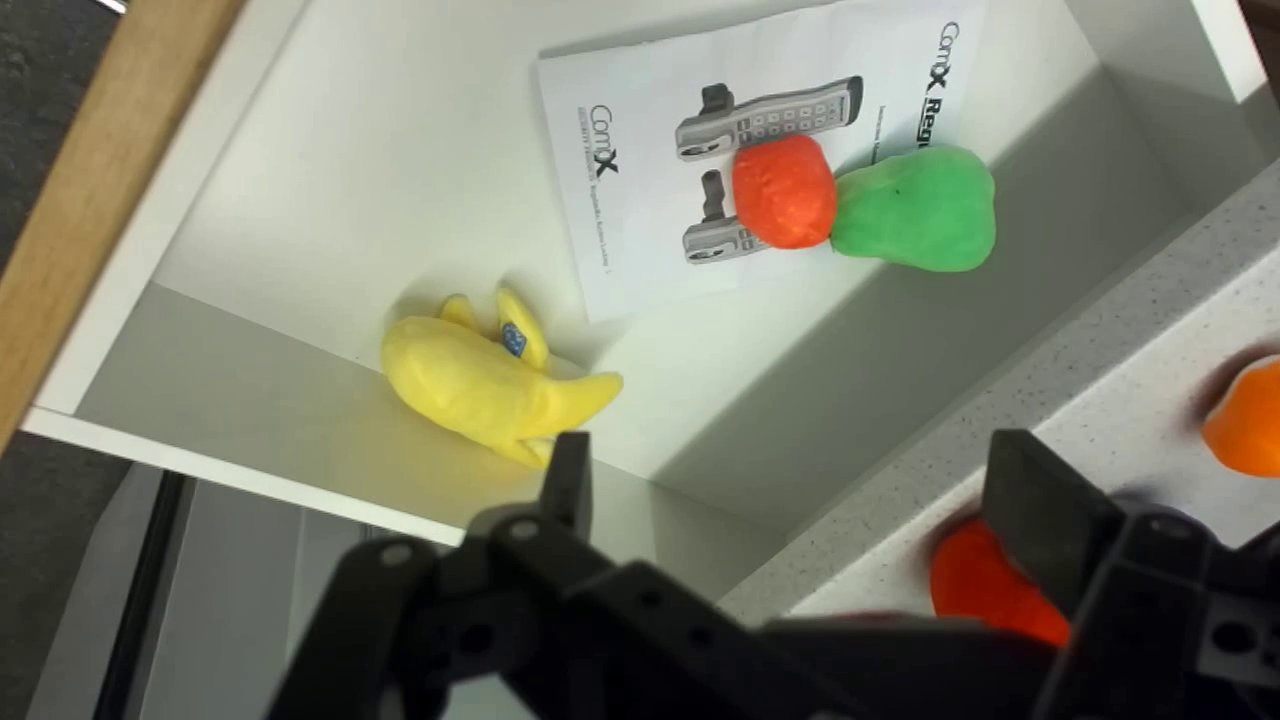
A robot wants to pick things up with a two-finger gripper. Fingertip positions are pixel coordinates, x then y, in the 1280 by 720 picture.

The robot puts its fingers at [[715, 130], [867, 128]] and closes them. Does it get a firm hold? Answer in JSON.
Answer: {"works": false, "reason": "slips"}

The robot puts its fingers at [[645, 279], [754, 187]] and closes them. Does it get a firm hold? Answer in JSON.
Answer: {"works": false, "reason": "finger_hits_object"}

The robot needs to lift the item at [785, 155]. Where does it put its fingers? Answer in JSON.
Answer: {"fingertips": [[720, 233], [839, 138]]}

